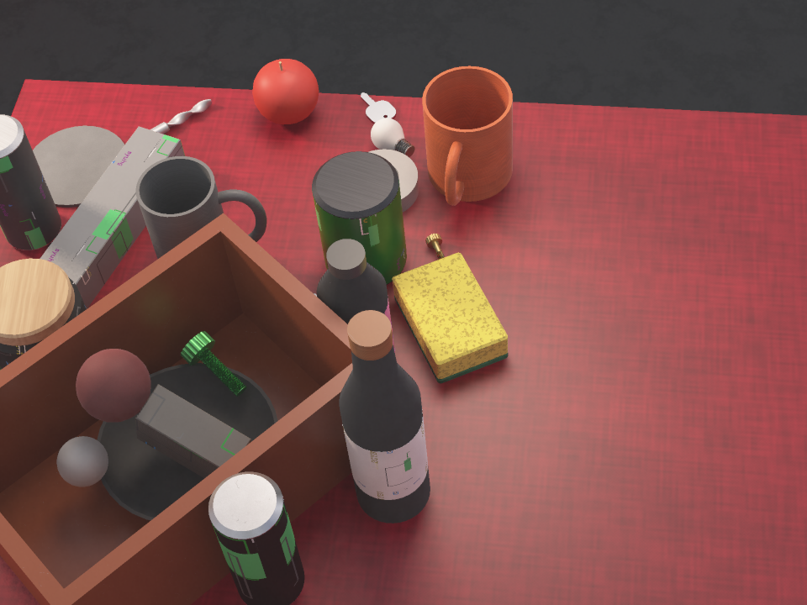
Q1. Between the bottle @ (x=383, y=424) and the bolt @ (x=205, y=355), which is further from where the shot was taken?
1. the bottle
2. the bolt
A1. 2. the bolt

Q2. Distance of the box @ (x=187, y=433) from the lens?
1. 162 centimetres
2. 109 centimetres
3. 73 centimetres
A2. 2. 109 centimetres

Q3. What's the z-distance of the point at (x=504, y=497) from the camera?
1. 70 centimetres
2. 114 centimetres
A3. 2. 114 centimetres

